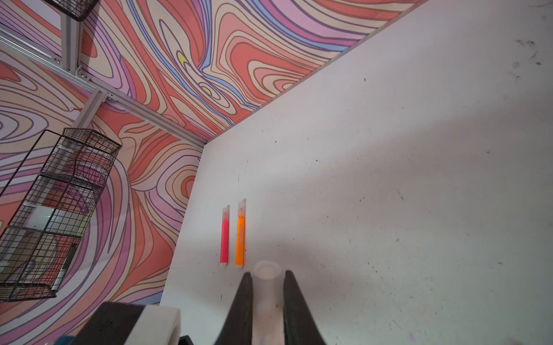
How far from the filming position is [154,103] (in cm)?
70.8

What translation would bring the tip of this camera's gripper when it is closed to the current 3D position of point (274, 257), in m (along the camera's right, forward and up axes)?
(0.018, 0.252, -0.094)

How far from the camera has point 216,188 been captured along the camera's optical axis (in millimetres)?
609

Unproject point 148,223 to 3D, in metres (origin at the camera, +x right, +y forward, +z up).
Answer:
(-0.410, 0.682, -0.170)

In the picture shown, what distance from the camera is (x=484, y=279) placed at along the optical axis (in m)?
0.171

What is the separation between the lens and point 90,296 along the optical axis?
0.551 metres

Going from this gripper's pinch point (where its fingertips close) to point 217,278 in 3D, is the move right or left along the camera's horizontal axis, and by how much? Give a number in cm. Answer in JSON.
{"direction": "left", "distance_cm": 10.7}

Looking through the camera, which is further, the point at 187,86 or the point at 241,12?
the point at 187,86

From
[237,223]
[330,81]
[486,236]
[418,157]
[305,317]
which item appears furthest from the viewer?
[237,223]

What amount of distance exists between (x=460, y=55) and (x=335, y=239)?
27.7 cm

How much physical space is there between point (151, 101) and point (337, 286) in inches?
30.36

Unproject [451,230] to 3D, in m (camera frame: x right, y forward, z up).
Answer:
(0.190, 0.197, -0.056)

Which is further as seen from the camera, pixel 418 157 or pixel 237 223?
pixel 237 223

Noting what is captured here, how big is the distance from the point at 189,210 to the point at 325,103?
55.9 centimetres

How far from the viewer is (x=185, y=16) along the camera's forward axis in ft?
1.441

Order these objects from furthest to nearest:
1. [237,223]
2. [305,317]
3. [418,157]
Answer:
[237,223], [418,157], [305,317]

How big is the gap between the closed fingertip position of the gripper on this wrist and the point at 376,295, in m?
0.199

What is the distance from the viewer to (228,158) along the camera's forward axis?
0.621m

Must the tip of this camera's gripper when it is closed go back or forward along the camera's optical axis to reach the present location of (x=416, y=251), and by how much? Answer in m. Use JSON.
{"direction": "forward", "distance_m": 0.117}

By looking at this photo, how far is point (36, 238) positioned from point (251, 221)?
547 mm

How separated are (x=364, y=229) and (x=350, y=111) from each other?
195 mm

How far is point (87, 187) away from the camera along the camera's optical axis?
1.875ft

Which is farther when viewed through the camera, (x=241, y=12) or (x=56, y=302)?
(x=56, y=302)

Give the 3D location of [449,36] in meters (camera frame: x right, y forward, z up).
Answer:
(0.256, 0.268, 0.176)

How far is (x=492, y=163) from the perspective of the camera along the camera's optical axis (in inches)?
7.60

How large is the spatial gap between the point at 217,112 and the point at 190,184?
0.310 meters

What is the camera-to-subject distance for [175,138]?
0.803 m
